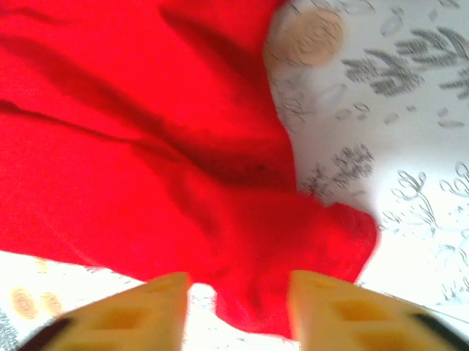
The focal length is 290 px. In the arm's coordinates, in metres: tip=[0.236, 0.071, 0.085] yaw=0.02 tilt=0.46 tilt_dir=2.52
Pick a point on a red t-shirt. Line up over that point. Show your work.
Red t-shirt: at (147, 146)
Where the gripper would land: (273, 236)
Error right in the picture ≈ -0.070 m
Error up in the picture ≈ 0.041 m
Picture right, in the arm's axes = (cos(yaw), sin(yaw)) = (cos(0.02), sin(0.02)) = (1.000, 0.020)
Picture up, in the arm's axes = (-sin(yaw), cos(yaw)) = (-0.020, 1.000)
Move = error right * picture right + error up * picture up = -0.070 * (1.000, 0.020) + 0.041 * (-0.020, 1.000) = (-0.071, 0.040) m
New position = tip + move = (0.236, 0.071) + (-0.071, 0.040) = (0.165, 0.111) m
Distance to move = sqrt((-0.071)^2 + 0.040^2) = 0.081 m
Lined up before the move (within 0.02 m)? 0.081 >= 0.02, so no
